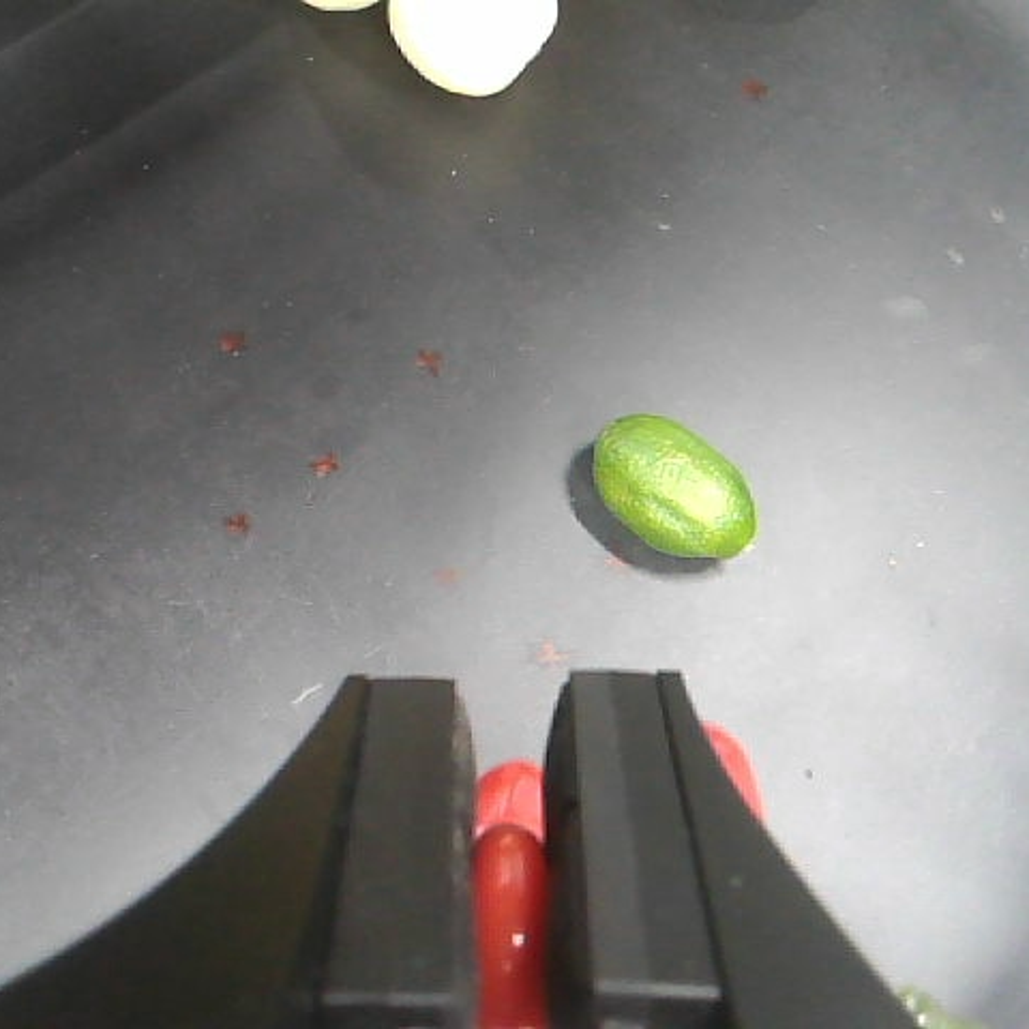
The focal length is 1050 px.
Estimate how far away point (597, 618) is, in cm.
48.8
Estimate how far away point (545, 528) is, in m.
0.500
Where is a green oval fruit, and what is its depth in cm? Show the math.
Position in the image: (667, 483)
Opposite edges: (603, 433), (745, 547)
Span in pixels = sqrt((745 - 603)**2 + (547 - 433)**2) = 182 px
Physical span ~ 8.1 cm
Depth = focal length * physical span / span in pixels = 1050 * 8.1 / 182 = 46.7 cm
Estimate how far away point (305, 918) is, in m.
0.074
